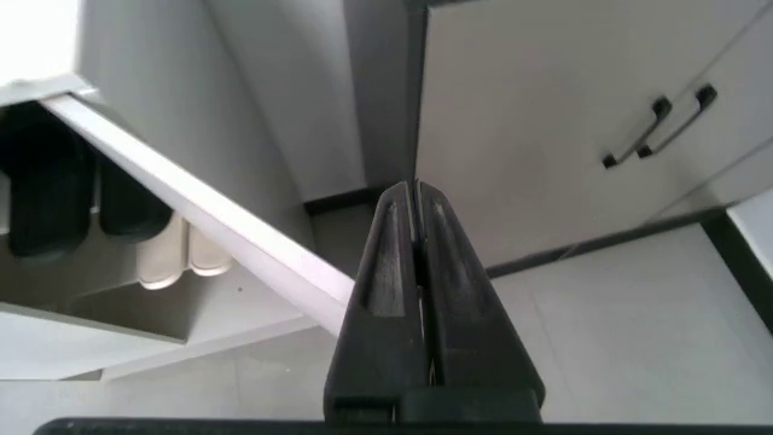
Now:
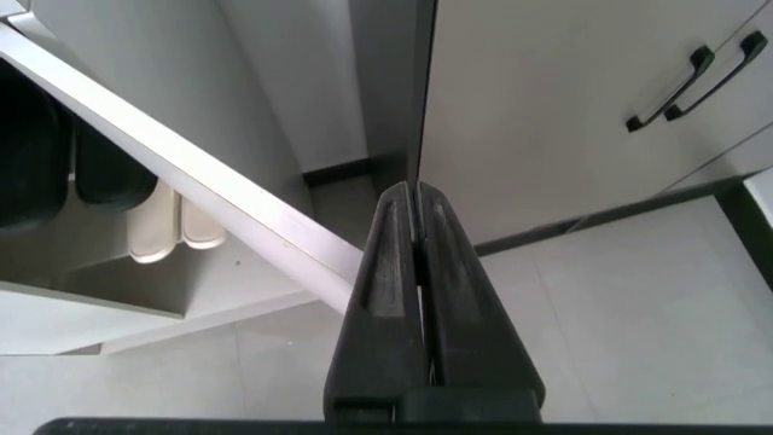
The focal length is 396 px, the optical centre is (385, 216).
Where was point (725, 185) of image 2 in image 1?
[709, 214]
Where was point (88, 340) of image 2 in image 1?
[91, 365]
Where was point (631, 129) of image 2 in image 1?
[607, 166]
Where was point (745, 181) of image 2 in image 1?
[728, 210]
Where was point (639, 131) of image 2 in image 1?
[615, 167]
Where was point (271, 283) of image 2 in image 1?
[271, 309]
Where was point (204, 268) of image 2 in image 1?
[208, 295]
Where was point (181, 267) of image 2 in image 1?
[186, 294]
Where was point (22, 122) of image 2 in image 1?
[52, 161]
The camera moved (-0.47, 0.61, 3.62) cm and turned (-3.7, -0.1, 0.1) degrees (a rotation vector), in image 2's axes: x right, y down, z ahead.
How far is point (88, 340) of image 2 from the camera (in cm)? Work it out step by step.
Match in image 1: (91, 365)
Lens distortion: small
Without the rotation = (91, 365) rotated by (3.7, 0.1, -0.1) degrees = (99, 337)
Parallax in x = 99 − 88 = 11 px
Pixels from centre = 99 − 385 = -286 px
Depth = (focal length × move right − pixels from centre × move ahead) ÷ parallax = (396 × (-0.47) − (-286) × 3.62) ÷ 11 = (-186.12 − (-1035.32)) ÷ 11 = 849.2 ÷ 11 = 77.2 cm
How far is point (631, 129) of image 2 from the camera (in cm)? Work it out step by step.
Match in image 1: (607, 166)
Lens distortion: small
Without the rotation = (607, 166) rotated by (3.7, 0.1, -0.1) degrees = (610, 139)
Parallax in x = 610 − 631 = -21 px
Pixels from centre = 610 − 385 = 225 px
Depth = (focal length × move right − pixels from centre × move ahead) ÷ parallax = (396 × (-0.47) − 225 × 3.62) ÷ (-21) = (-186.12 − 814.5) ÷ (-21) = -1000.62 ÷ (-21) = 47.6 cm
